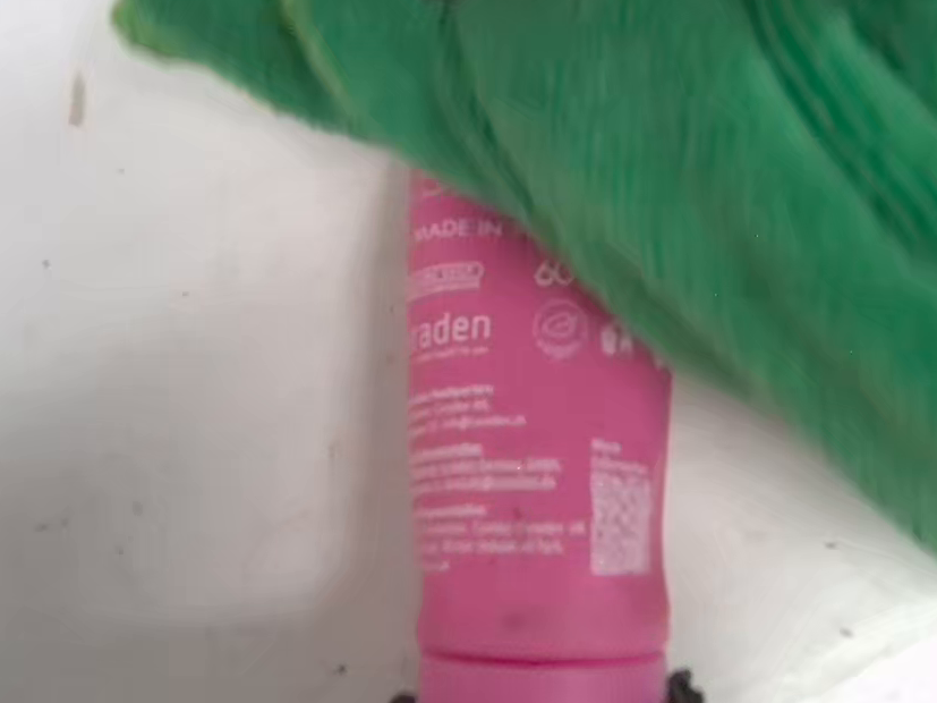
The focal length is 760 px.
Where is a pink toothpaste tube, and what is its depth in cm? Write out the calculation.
Location: (535, 387)
Endpoints: (417, 552), (661, 552)
Size in the image = 661 - 417 = 244 px
True size ~ 2.8 cm
Depth = focal length * true size / size in the image = 760 * 2.8 / 244 = 8.7 cm
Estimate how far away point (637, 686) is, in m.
0.082
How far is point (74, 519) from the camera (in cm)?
10.8
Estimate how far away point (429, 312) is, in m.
0.091
